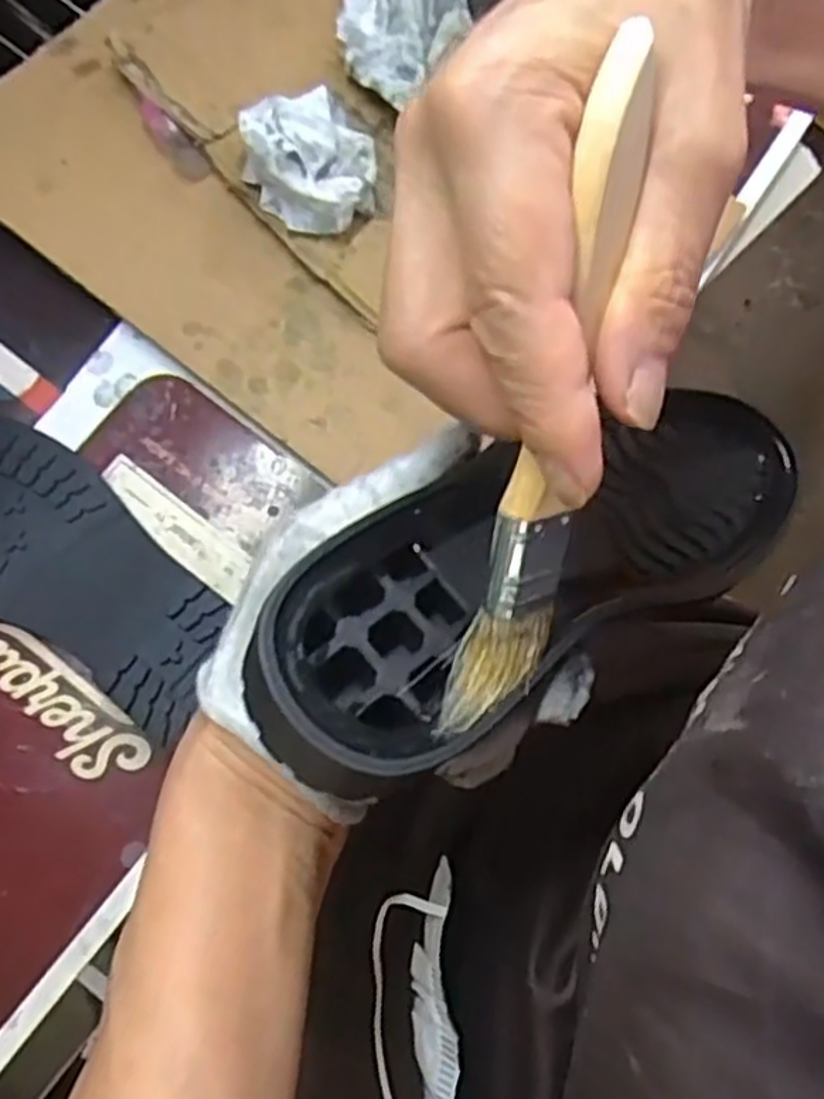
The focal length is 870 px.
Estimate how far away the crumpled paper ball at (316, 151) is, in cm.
39.3
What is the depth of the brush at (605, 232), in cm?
18.4
